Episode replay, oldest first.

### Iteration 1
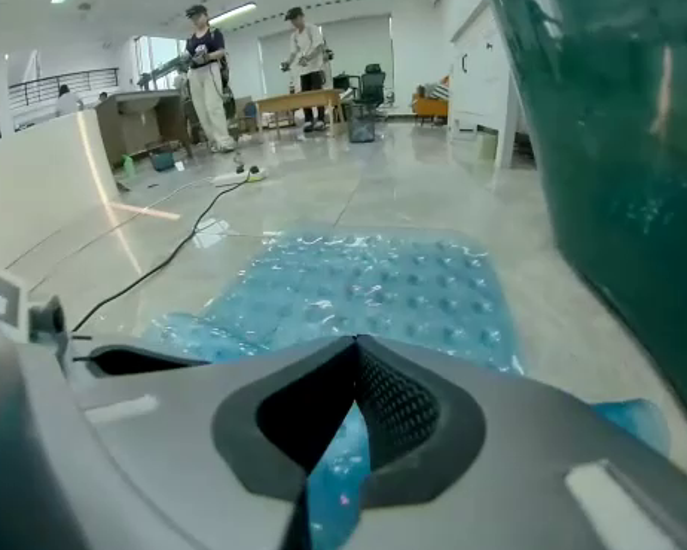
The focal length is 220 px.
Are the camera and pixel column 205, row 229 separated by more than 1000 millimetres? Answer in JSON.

{"answer": false}

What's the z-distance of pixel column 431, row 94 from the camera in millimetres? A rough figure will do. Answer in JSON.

{"answer_mm": 2146}

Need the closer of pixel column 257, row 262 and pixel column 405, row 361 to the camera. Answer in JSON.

{"answer": "pixel column 405, row 361"}

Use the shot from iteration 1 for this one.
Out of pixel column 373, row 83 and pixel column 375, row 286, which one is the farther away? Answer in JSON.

{"answer": "pixel column 373, row 83"}


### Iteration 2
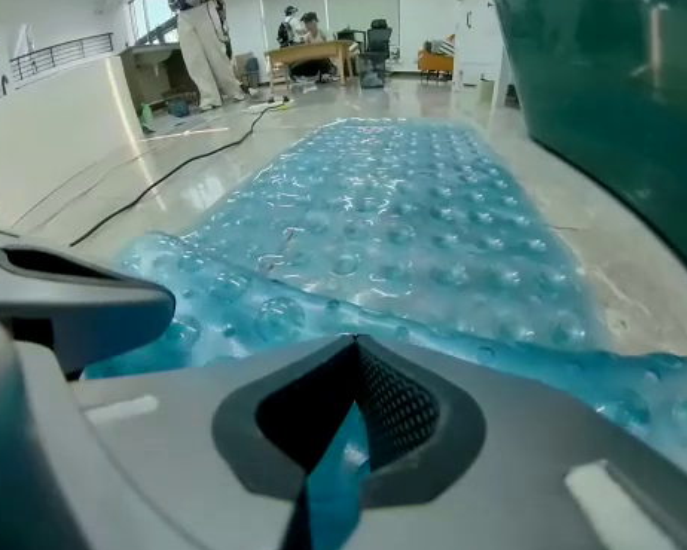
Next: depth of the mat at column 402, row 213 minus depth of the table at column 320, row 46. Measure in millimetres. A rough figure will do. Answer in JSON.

{"answer_mm": -1285}

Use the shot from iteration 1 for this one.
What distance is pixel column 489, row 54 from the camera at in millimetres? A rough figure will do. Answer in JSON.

{"answer_mm": 568}

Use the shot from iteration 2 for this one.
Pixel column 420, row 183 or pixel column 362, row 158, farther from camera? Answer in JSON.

{"answer": "pixel column 362, row 158"}


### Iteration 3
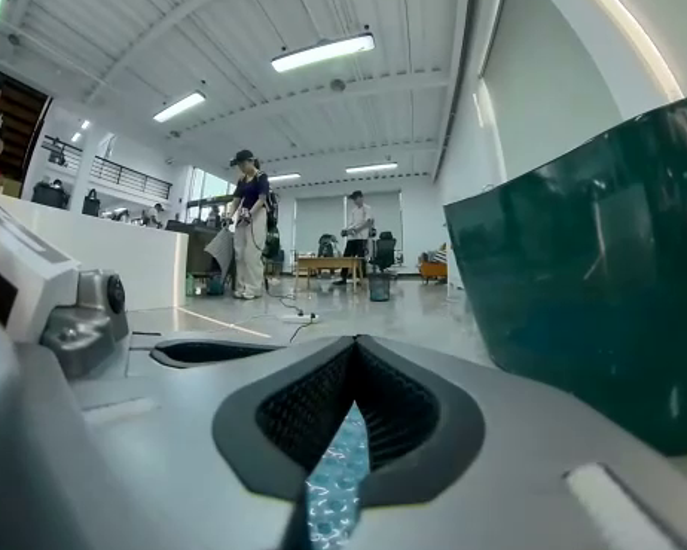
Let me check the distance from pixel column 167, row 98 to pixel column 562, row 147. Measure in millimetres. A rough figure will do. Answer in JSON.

{"answer_mm": 4816}

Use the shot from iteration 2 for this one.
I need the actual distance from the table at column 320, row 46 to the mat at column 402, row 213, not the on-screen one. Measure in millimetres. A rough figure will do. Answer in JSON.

{"answer_mm": 2527}

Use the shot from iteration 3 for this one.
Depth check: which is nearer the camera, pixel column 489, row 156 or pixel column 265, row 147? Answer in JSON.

{"answer": "pixel column 489, row 156"}

